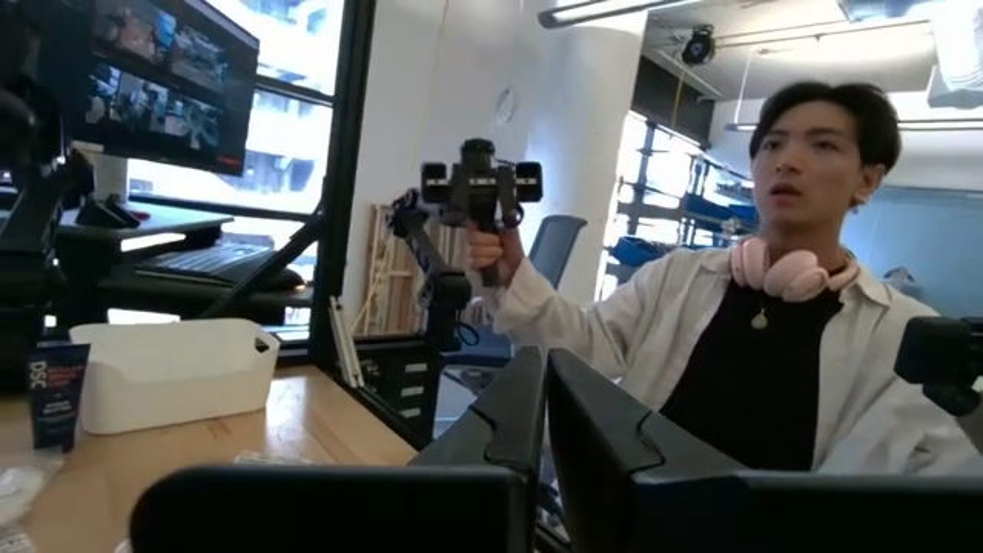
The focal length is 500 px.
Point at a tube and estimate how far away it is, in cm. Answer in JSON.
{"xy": [59, 360], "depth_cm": 45.0}
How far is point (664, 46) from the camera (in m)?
3.833
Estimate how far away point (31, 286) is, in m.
0.548
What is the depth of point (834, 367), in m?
0.557
